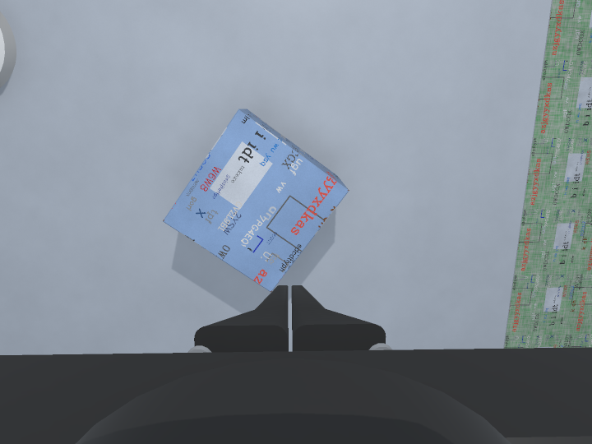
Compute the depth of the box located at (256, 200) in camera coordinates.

Approx. 34.9 cm.

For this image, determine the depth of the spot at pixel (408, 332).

Approx. 47.5 cm.

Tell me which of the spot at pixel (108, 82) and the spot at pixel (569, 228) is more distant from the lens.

The spot at pixel (569, 228).

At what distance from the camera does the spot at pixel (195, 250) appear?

Approx. 44.3 cm.

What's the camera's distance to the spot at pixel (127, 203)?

Approx. 42.9 cm.

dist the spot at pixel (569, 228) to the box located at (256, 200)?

Approx. 135.5 cm.

